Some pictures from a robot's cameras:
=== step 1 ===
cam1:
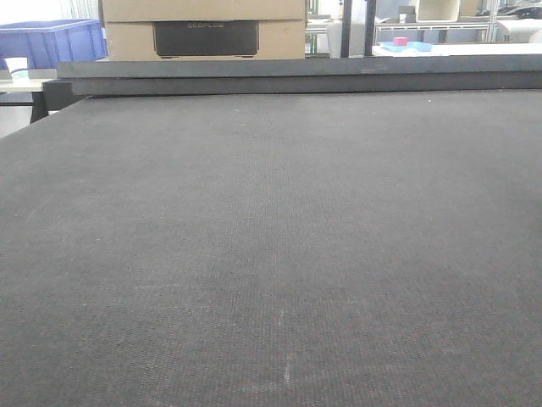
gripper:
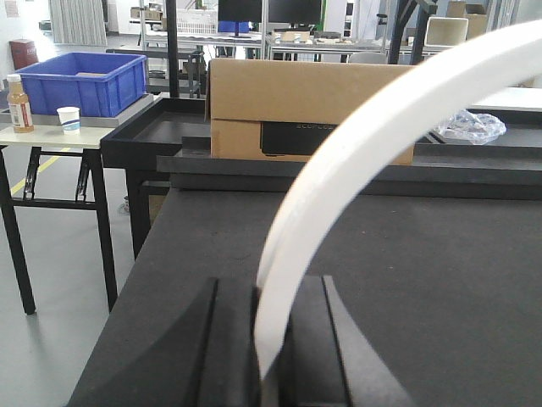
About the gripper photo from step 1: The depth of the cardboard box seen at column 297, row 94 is 89 cm.
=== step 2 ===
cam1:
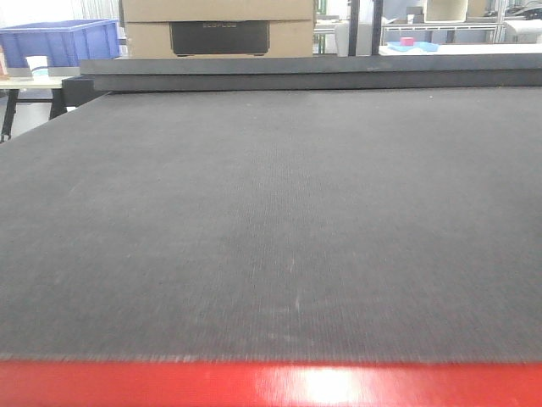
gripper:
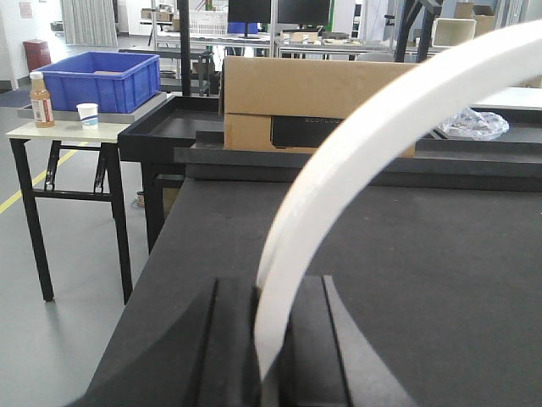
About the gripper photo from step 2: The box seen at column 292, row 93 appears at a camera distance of 95 cm.
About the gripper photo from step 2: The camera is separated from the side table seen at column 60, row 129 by 145 cm.
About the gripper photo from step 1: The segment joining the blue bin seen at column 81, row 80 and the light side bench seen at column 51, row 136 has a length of 21 cm.
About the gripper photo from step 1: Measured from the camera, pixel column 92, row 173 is 139 cm away.
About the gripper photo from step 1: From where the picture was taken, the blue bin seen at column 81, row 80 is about 142 cm away.
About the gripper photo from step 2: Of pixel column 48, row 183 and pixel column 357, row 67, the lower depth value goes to pixel column 357, row 67.
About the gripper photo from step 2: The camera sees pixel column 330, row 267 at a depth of 70 cm.
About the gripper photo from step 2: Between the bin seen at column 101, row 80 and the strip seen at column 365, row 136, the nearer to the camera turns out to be the strip.
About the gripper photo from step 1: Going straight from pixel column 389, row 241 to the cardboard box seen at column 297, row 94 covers 36 cm.
